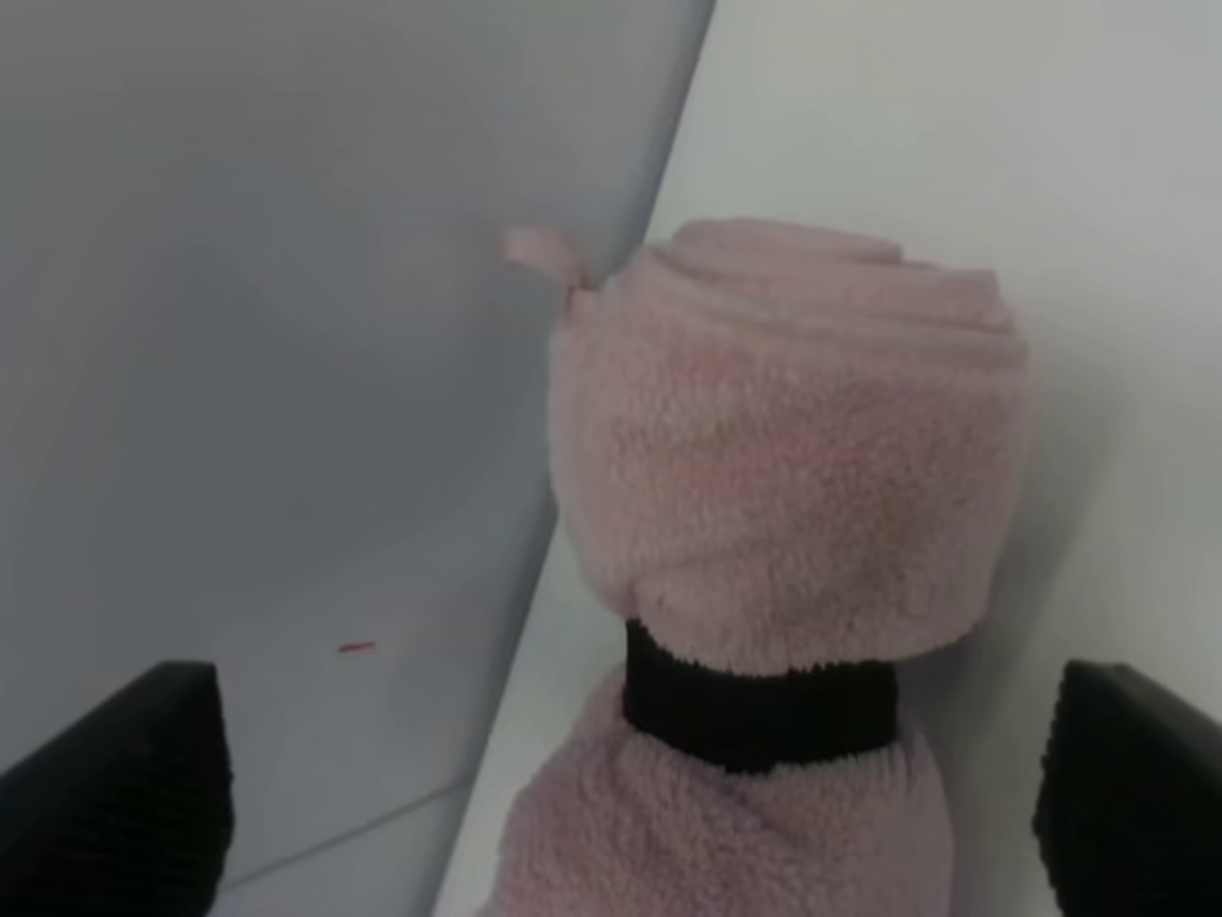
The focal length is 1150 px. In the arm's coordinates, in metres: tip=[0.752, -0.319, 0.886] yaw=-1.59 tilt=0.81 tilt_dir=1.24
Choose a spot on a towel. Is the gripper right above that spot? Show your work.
Towel: pixel (783, 478)
Where the gripper would land: (1187, 521)
Error right in the image ≈ -0.043 m
Error up in the image ≈ 0.013 m
Image right, in the arm's axes = (cos(yaw), sin(yaw)) = (cos(-1.59), sin(-1.59)) = (-0.019, -1.000)
Image up, in the arm's axes = (-sin(yaw), cos(yaw)) = (1.000, -0.019)
Move = error right × image right + error up × image up = -0.043 × (-0.019, -1.000) + 0.013 × (1.000, -0.019) = (0.014, 0.043) m
Target = tip + move = (0.752, -0.319) + (0.014, 0.043) = (0.766, -0.276) m
Length of the move = √(0.014² + 0.043²) = 0.045 m
Lined up (within 0.02 m)? 0.045 ≥ 0.02, so no
